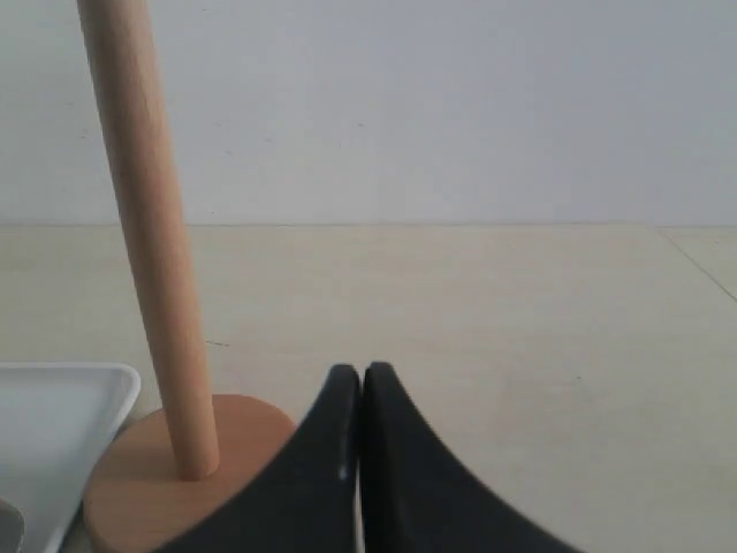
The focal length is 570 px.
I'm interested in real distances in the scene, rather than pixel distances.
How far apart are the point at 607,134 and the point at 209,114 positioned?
0.44m

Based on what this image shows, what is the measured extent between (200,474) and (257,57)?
43.0 cm

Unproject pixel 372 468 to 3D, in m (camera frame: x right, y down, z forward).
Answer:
(0.001, 0.034, 0.090)

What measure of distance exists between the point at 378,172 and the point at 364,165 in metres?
0.02

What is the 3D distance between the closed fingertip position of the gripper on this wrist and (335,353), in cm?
34.4

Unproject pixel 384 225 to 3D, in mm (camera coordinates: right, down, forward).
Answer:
(21, -34, 684)

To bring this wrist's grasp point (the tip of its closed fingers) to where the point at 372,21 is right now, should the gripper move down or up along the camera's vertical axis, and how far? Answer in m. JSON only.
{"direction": "up", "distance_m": 0.267}

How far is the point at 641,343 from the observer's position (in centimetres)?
47.2

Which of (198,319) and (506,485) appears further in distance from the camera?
(506,485)

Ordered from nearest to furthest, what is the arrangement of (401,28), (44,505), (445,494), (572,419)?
(445,494) → (44,505) → (572,419) → (401,28)

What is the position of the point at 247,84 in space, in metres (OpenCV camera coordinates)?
(-0.128, -0.180, 0.609)

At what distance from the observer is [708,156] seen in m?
0.65

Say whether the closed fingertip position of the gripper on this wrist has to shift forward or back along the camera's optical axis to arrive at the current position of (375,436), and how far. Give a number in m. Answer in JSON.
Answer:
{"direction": "back", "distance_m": 0.031}

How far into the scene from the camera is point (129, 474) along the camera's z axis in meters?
0.33

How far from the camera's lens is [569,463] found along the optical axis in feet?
1.18

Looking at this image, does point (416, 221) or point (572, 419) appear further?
point (416, 221)

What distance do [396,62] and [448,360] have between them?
32.2cm

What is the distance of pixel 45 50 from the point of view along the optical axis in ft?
1.94

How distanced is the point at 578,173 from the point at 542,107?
0.302ft

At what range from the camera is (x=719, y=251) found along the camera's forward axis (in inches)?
24.58

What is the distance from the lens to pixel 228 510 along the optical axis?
0.07 meters

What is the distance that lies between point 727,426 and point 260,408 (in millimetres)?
314

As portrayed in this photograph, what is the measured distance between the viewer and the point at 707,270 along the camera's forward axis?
58.7 centimetres

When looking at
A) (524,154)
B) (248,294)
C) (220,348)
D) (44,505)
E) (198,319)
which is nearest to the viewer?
(198,319)

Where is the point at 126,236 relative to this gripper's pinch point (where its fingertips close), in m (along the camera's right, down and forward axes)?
(-0.100, -0.039, 0.119)

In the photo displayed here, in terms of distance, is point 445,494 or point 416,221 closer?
point 445,494

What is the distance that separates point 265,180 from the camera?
0.66 m
